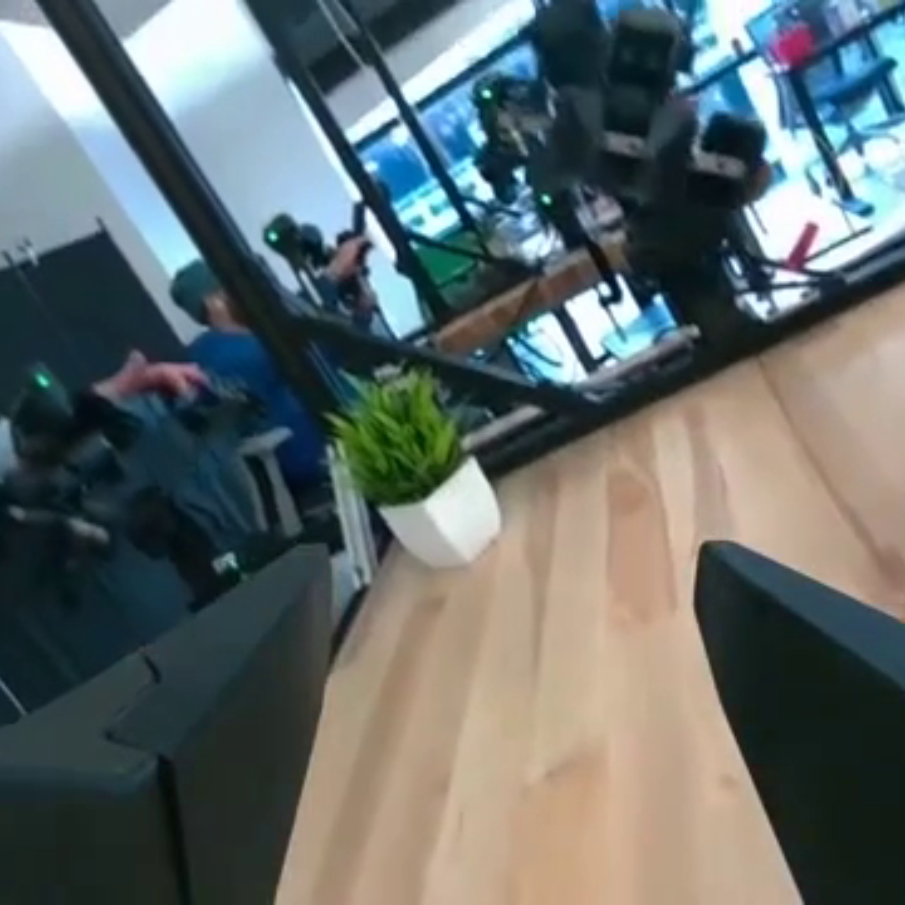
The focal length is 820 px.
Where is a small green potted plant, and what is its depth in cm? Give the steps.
Location: (421, 481)
Opposite edges: (370, 385), (465, 565)
Span in the image = √((465 - 370)² + (565 - 385)²) = 204 px
Physical span ≈ 16.1 cm
Distance from the camera = focal length · physical span / span in the image = 820 · 16.1 / 204 = 64.7 cm
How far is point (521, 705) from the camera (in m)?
0.453
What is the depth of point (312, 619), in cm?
9.6
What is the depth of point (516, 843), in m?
0.361
